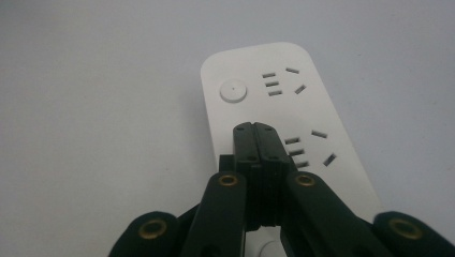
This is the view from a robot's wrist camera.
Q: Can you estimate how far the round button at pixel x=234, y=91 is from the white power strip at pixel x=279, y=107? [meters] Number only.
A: 0.026
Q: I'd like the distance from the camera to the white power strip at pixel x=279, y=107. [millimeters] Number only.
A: 124
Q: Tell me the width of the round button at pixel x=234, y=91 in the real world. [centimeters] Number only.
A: 1.4
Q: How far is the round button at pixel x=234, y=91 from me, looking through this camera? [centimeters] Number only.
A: 12.8
